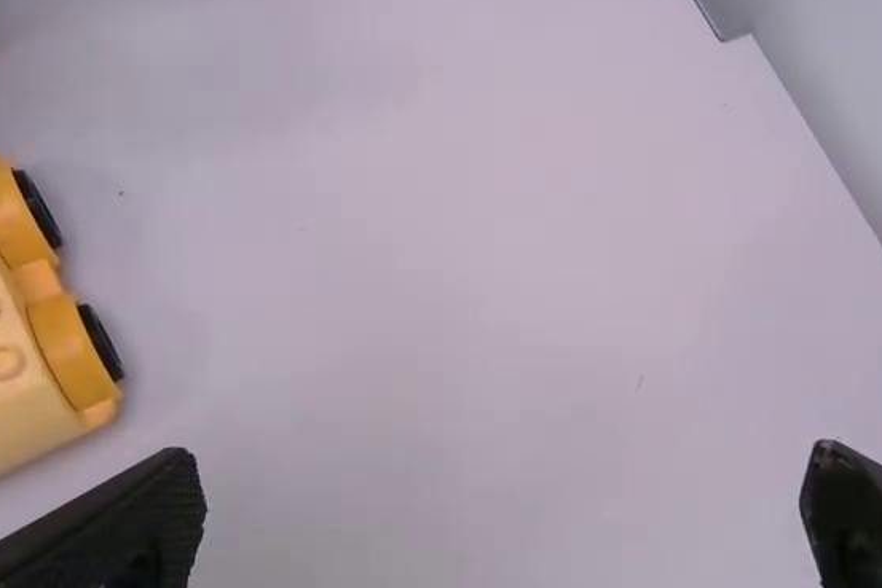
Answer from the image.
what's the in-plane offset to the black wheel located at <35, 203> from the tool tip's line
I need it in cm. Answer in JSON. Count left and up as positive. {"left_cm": 14.4, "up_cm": 0.2}
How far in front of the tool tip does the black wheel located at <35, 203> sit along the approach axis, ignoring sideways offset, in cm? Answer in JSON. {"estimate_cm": 10.8}
